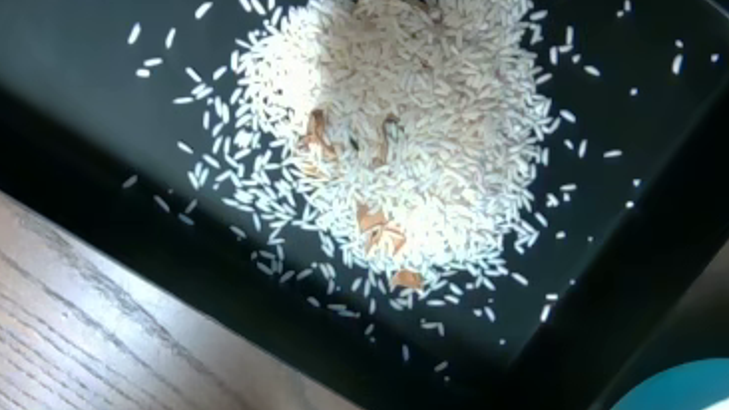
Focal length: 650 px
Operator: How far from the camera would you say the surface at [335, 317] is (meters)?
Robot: Depth: 0.243 m.
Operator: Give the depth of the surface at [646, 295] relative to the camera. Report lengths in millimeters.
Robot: Depth: 225 mm.
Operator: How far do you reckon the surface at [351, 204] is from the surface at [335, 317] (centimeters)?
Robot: Close to 4.4 cm.
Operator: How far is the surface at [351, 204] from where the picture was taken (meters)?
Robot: Somewhere near 0.233 m.
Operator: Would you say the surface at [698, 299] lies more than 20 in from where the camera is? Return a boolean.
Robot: false
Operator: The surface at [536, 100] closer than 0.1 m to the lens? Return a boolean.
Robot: false
